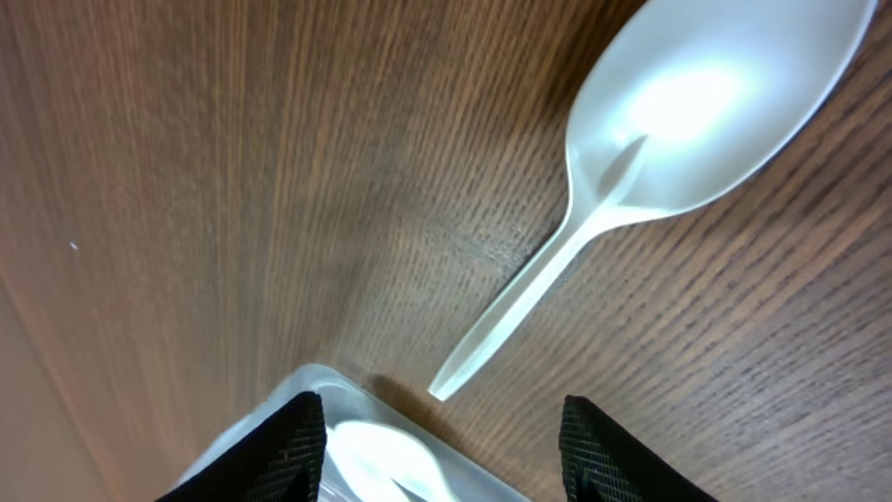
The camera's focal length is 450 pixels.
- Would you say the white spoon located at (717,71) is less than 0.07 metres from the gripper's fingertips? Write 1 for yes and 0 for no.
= 0
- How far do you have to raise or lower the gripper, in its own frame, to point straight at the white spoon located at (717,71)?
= up 0.066 metres
